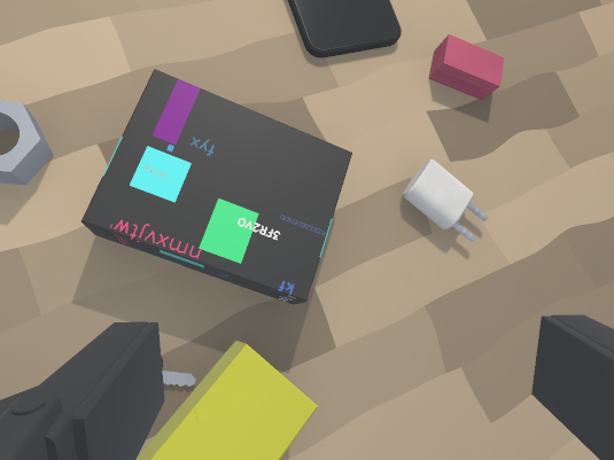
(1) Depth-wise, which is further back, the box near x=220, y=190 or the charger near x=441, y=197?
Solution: The charger.
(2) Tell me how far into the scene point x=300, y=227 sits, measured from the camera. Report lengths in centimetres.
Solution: 22.1 cm.
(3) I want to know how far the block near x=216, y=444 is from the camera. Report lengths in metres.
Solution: 0.168 m.
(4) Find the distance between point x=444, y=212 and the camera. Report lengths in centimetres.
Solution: 26.8 cm.
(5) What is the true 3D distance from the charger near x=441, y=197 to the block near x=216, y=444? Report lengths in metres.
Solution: 0.196 m.
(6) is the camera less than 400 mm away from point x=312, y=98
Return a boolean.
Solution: True
